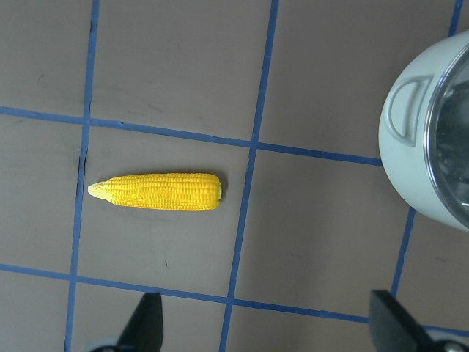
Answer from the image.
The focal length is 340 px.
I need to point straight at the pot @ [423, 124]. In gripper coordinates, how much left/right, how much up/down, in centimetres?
right: 17.8 cm, then up: 9.1 cm
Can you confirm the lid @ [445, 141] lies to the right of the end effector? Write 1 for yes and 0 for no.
1
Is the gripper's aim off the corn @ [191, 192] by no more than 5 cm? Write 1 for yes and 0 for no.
0
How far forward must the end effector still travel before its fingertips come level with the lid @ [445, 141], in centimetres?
28.3 cm
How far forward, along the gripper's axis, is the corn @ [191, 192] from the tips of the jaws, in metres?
0.288 m
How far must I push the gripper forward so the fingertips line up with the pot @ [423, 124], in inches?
7.6 in
